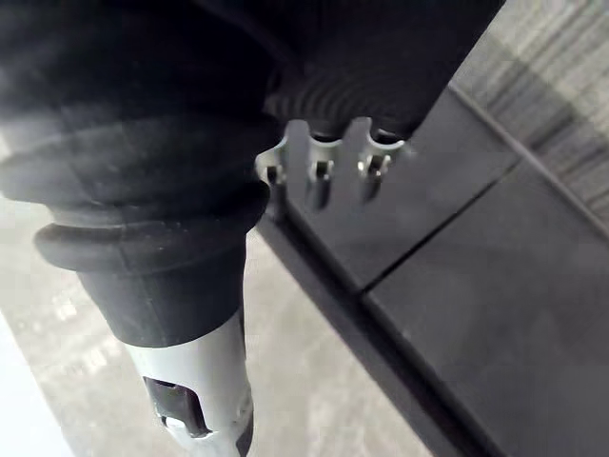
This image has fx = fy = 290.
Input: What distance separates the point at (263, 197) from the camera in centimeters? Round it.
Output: Around 6 cm.
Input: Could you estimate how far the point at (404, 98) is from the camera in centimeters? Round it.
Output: Maybe 8 cm.
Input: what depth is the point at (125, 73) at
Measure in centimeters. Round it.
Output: 4 cm from the camera.
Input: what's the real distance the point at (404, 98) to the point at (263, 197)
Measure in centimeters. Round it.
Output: roughly 5 cm
